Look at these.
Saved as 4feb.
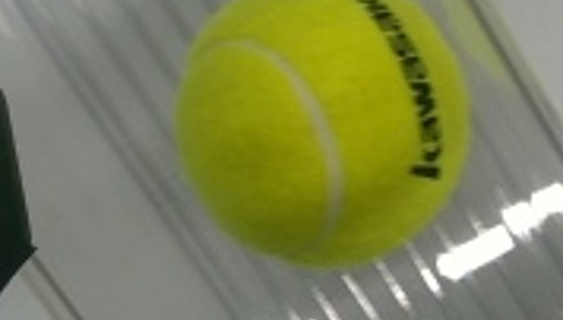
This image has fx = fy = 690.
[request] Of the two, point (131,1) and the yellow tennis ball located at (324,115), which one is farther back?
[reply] Point (131,1) is more distant.
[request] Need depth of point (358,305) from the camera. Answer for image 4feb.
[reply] The depth is 20.4 centimetres.
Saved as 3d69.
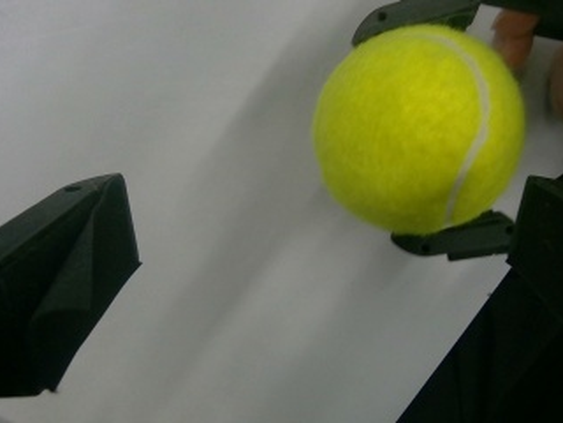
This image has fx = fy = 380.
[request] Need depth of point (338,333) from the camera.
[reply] Looks like 20.6 centimetres.
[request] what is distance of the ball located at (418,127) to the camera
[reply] Roughly 9.8 centimetres from the viewpoint.
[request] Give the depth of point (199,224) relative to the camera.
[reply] Point (199,224) sits about 19.4 centimetres away.
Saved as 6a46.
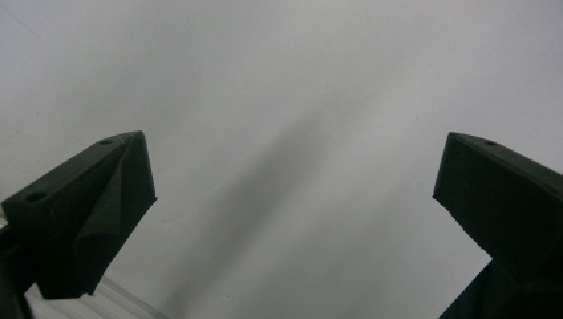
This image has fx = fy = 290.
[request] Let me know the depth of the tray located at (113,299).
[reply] The tray located at (113,299) sits about 15.7 centimetres away.
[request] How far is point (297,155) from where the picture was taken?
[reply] The camera is 16.1 centimetres from point (297,155).
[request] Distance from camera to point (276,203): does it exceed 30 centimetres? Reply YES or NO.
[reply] NO
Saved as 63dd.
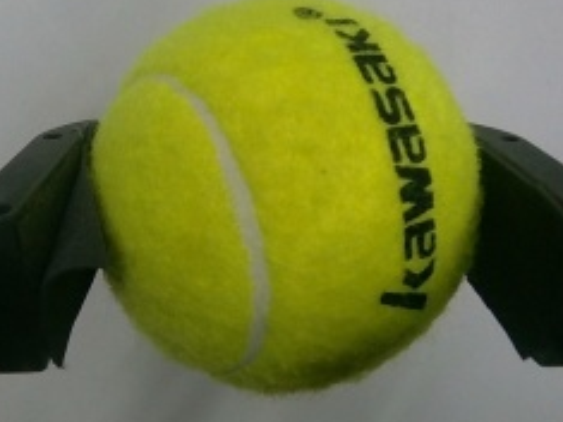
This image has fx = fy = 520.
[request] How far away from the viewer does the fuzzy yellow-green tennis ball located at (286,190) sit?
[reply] I'd say 5.7 centimetres.
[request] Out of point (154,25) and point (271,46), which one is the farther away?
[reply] Point (154,25) is further away.
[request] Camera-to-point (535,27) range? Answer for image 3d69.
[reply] It's about 12.8 centimetres away.
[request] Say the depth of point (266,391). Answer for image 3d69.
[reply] Roughly 20.8 centimetres from the viewpoint.
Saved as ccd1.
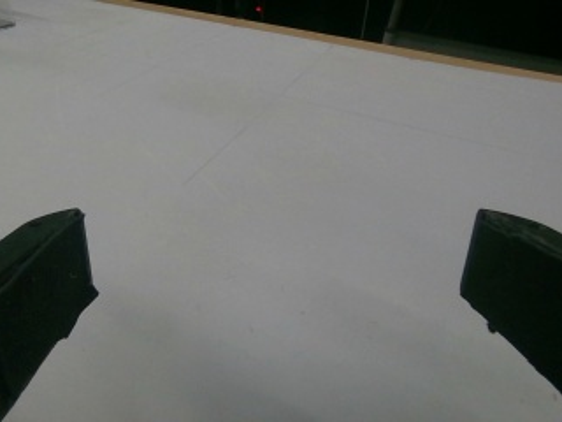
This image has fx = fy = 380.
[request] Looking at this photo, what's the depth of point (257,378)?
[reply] Roughly 12.9 centimetres.
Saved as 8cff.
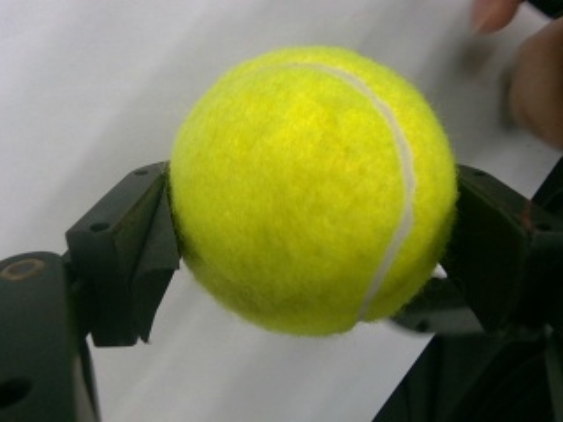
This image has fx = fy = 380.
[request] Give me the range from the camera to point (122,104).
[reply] 15.4 centimetres or so.
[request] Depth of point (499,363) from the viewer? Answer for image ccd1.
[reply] Somewhere near 14.6 centimetres.
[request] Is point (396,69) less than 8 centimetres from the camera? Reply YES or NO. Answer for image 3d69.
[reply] NO
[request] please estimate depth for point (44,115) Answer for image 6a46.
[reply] I'd say 14.4 centimetres.
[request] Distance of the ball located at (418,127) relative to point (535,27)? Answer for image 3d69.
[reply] Approximately 7.5 centimetres.
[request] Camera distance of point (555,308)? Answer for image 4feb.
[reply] Point (555,308) sits about 20.1 centimetres away.
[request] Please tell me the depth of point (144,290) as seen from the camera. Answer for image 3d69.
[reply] Roughly 19.7 centimetres from the viewpoint.
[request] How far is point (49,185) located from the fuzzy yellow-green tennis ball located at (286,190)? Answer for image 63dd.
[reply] Straight line: 3.8 centimetres.
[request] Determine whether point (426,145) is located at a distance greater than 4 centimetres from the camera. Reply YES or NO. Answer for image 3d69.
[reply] YES
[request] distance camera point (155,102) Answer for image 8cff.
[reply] Roughly 15.6 centimetres from the viewpoint.
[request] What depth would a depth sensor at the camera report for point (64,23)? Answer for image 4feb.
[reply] Roughly 19.5 centimetres.
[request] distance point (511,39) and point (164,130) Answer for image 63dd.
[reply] Roughly 15.3 centimetres.
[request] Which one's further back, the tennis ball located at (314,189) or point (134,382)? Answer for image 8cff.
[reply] point (134,382)
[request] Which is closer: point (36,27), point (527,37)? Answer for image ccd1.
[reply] Looks like point (36,27).
